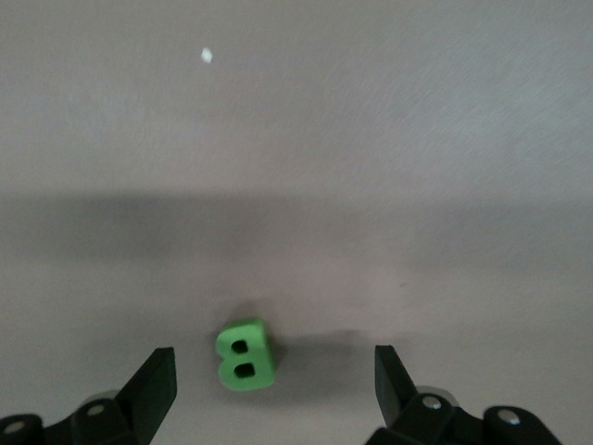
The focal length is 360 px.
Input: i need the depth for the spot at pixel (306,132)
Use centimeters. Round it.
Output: Roughly 15 centimetres
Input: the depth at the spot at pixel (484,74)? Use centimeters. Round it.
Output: Roughly 15 centimetres
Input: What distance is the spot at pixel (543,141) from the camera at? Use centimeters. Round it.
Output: Roughly 15 centimetres
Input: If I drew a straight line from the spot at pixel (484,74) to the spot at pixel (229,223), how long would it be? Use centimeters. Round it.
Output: Roughly 13 centimetres
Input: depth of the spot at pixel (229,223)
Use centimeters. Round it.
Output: Roughly 16 centimetres
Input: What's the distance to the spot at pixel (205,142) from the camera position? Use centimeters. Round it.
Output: Roughly 16 centimetres
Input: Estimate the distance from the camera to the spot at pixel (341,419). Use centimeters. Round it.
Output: Roughly 17 centimetres
